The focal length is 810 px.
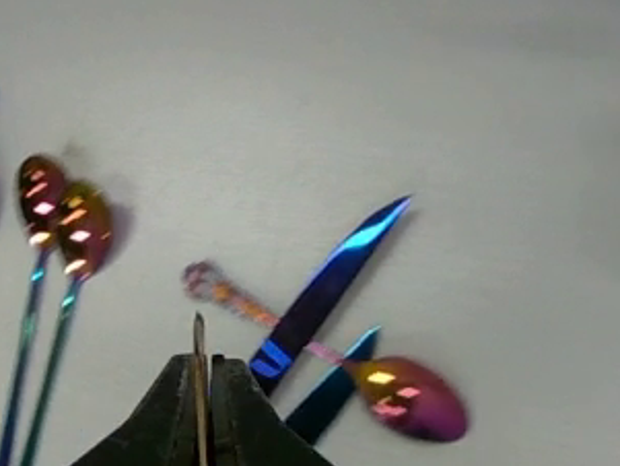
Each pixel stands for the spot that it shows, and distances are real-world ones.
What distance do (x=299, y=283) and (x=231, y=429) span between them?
12.51 inches

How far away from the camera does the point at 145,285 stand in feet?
1.443

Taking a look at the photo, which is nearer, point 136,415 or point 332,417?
point 136,415

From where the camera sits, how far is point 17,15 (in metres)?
0.509

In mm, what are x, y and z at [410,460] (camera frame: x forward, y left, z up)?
(384, -46, -106)

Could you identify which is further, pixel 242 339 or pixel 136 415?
pixel 242 339

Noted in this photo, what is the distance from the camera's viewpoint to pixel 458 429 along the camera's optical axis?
37.9cm

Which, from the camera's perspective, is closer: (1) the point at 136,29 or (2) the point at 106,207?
(2) the point at 106,207

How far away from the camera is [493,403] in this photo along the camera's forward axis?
38.1 cm

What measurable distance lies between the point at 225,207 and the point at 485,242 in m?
0.135

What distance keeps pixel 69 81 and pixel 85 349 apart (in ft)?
0.543

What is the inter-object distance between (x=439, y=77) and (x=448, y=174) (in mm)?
52

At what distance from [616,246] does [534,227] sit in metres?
0.036

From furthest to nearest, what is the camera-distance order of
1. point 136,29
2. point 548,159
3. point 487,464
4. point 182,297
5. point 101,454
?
point 136,29 → point 182,297 → point 548,159 → point 487,464 → point 101,454

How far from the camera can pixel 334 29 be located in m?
0.447

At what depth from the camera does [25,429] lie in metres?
0.437

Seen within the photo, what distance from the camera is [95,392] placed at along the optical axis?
0.433m

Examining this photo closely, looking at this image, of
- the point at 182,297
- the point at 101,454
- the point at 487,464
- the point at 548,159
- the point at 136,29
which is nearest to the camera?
the point at 101,454

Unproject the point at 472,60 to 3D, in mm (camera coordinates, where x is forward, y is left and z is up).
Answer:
(424, -80, 86)

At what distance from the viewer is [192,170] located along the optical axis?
45.0cm

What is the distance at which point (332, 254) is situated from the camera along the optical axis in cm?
41.1

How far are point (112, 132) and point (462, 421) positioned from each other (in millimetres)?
251

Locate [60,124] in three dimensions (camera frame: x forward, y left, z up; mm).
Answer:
(480, 151, 66)
